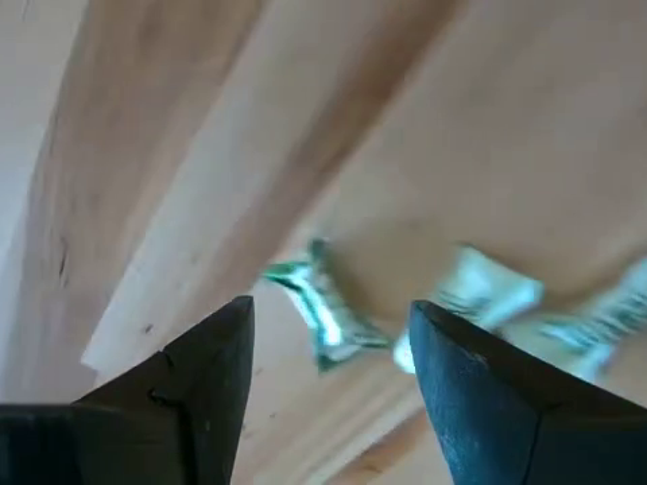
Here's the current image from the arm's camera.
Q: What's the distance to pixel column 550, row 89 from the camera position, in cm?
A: 12.3 cm
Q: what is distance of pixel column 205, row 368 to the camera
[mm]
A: 67 mm
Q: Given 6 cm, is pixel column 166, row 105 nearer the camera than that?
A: No
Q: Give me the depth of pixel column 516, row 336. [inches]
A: 6.2 in
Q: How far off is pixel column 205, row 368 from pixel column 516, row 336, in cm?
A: 12.5 cm
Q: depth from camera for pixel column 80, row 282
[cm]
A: 17.0 cm
